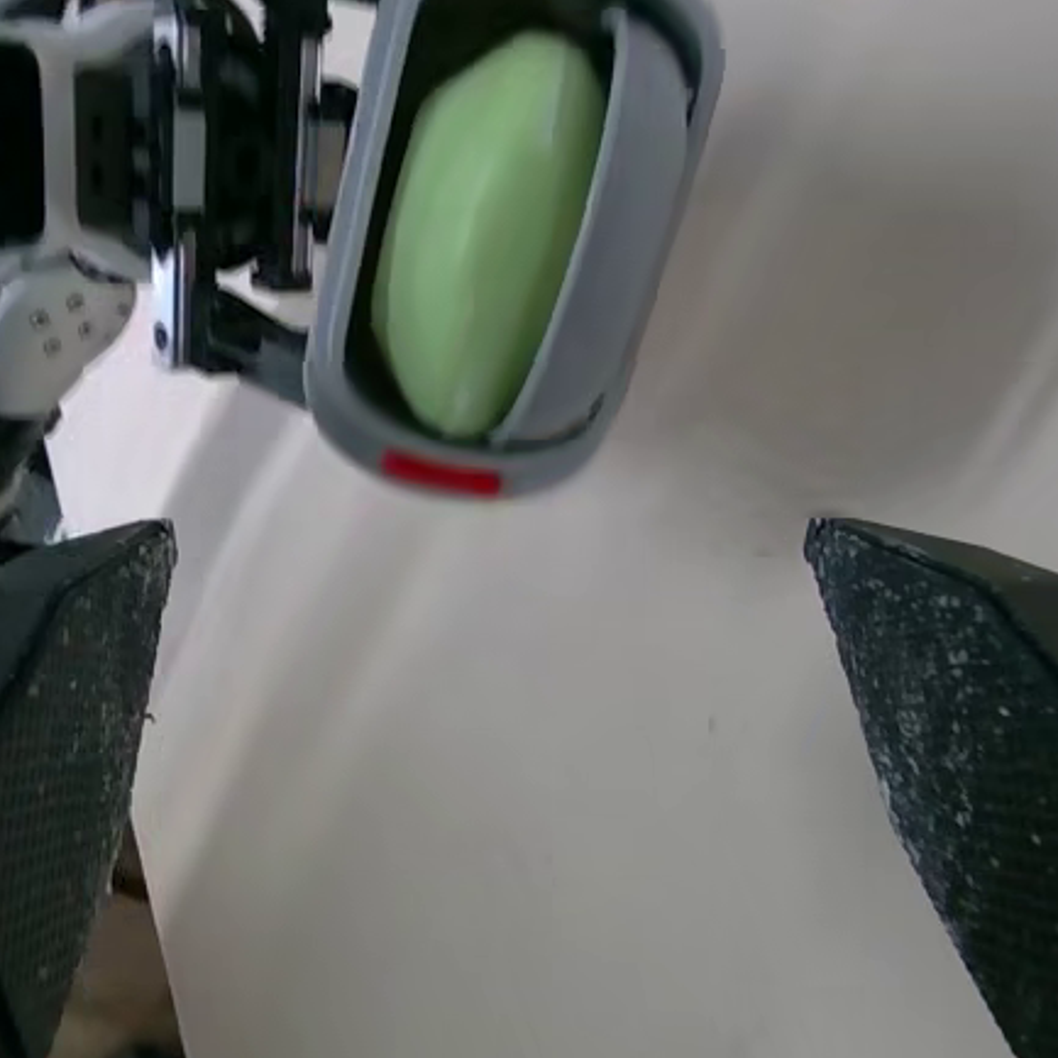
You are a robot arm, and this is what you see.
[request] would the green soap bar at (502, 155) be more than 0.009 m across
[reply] Yes.
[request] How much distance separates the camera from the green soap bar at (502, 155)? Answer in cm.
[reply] Depth: 10.9 cm.
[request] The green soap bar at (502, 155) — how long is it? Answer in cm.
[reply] About 4.9 cm.
